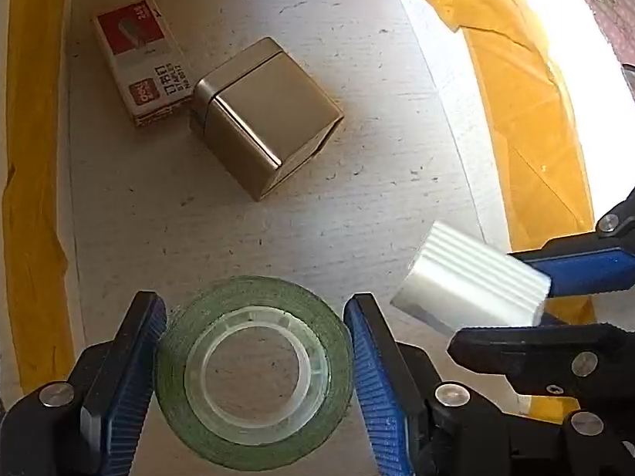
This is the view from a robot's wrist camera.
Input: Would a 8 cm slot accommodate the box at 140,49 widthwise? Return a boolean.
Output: true
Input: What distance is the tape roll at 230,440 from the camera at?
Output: 99 mm
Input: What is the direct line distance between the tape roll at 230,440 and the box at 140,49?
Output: 194 mm
